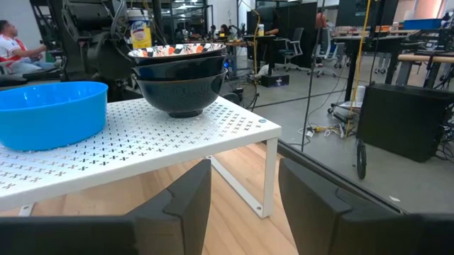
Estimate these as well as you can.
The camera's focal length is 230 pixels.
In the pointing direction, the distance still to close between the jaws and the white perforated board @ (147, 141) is 12.5 cm.
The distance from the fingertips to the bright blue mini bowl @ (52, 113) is 19.7 cm.
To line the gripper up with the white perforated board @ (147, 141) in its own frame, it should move 9.3 cm to the left and 4.2 cm down.
